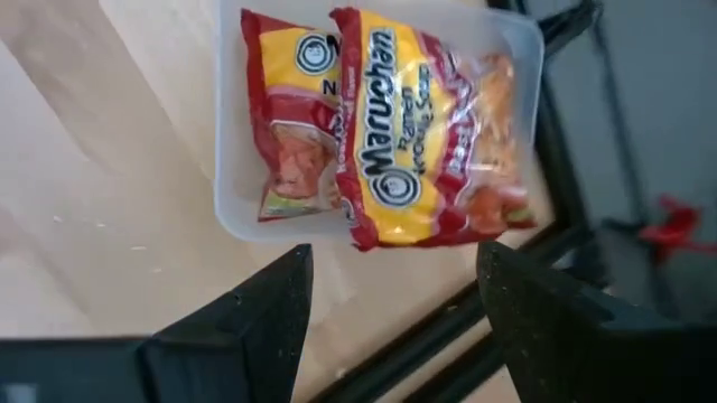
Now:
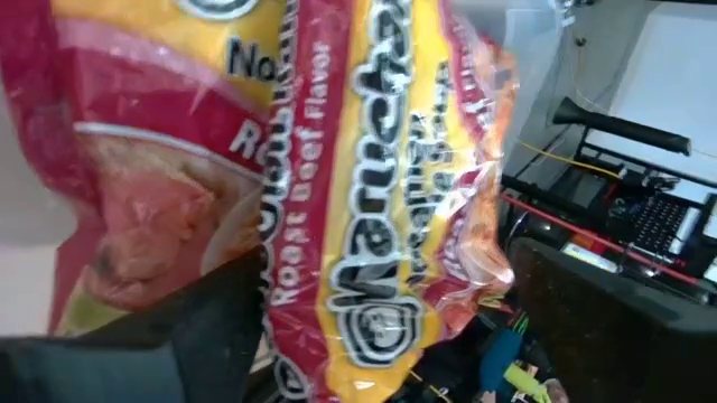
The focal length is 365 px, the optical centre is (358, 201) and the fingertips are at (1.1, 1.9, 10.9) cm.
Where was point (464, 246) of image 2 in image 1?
[475, 168]
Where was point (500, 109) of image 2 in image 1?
[484, 86]
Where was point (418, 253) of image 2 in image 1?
[419, 158]
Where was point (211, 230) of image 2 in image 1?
[322, 165]
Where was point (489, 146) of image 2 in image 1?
[481, 105]
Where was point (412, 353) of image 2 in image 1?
[420, 208]
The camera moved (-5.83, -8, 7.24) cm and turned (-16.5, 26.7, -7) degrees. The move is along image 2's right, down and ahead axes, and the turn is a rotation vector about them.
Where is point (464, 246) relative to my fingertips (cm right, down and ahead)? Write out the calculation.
In image 1: (475, 168)
Lens distortion: small
With the camera's turn undone = (475, 168) rotated by (16.5, -26.7, 7) degrees = (312, 63)
Disparity in y = 63 - 246 = -183 px
Pixels from centre = 63 - 201 = -138 px
Depth = (focal length * move down - pixels from centre * move ahead) / disparity = (365 * (-8) - (-138) * 7.24) / (-183) = (-2920 - (-999.12)) / (-183) = -1920.88 / (-183) = 10.5 cm
Right of the camera = (x - centre x) * depth / focal length = (464 - 358) * 10.5 / 365 = 3.0 cm
Down from the camera = (y - centre y) * depth / focal length = (246 - 201) * 10.5 / 365 = 1.3 cm
From the fingertips = (right, down, depth) - fingertips = (3.0, 1.3, 10.5) - (1.1, 1.9, 10.9) = (1.9, -0.6, -0.4) cm
Would the fingertips close on that exact spot? maybe
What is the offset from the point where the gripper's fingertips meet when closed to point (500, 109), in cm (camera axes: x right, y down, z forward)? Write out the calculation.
In image 1: (484, 86)
Lens distortion: small
With the camera's turn undone = (484, 86) rotated by (16.5, -26.7, 7) degrees = (334, -27)
Disparity in x = 334 - 500 = -166 px
Pixels from centre = 334 - 358 = -24 px
Depth = (focal length * move right - pixels from centre * move ahead) / disparity = (365 * (-5.83) - (-24) * 7.24) / (-166) = (-2127.95 - (-173.76)) / (-166) = -1954.19 / (-166) = 11.8 cm
Right of the camera = (x - centre x) * depth / focal length = (500 - 358) * 11.8 / 365 = 4.6 cm
Down from the camera = (y - centre y) * depth / focal length = (109 - 201) * 11.8 / 365 = -3.0 cm
From the fingertips = (right, down, depth) - fingertips = (4.6, -3.0, 11.8) - (1.1, 1.9, 10.9) = (3.5, -4.9, 0.9) cm
Would the fingertips close on that exact spot? no
